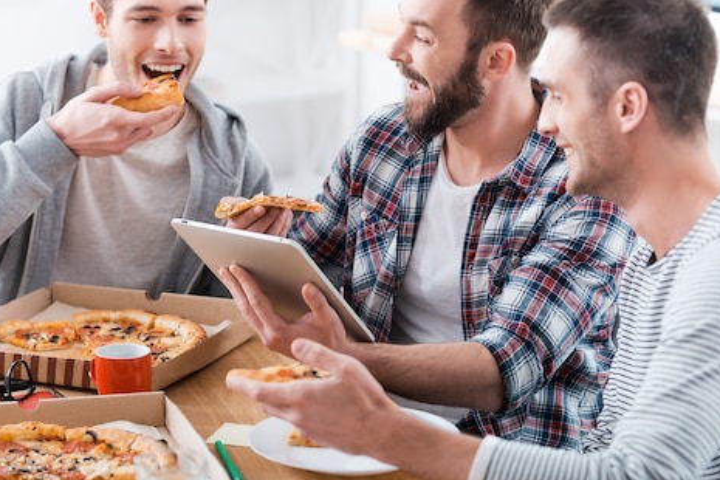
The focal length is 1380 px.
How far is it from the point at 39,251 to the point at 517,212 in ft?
2.93

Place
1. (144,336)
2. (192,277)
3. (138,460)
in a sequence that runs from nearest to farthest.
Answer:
1. (138,460)
2. (144,336)
3. (192,277)

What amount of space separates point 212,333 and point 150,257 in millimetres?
511

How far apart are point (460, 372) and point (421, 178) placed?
1.51 ft

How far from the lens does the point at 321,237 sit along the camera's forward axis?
2581 mm

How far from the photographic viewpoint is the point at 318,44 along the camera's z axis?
217 inches

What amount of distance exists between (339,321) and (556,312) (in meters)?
0.35

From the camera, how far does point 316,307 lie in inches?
81.6

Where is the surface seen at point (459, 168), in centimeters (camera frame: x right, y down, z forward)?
(18, -13, 248)

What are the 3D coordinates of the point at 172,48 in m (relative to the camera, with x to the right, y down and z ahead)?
(-0.36, -0.36, 2.60)

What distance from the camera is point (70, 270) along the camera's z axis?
2640mm

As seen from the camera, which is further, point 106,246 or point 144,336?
point 106,246

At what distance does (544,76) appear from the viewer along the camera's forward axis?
73.0 inches

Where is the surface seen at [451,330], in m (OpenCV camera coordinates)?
(0.16, 0.16, 2.41)

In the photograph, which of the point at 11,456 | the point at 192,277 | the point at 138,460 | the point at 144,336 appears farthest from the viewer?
the point at 192,277

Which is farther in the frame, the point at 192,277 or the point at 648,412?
the point at 192,277

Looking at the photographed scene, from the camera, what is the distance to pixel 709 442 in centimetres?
158

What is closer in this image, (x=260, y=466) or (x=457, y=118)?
(x=260, y=466)

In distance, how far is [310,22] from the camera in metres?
5.52

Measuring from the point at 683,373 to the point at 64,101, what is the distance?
145cm

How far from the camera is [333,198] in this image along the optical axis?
2.59m

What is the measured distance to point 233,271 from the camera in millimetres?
2138

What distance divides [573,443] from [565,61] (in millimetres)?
750
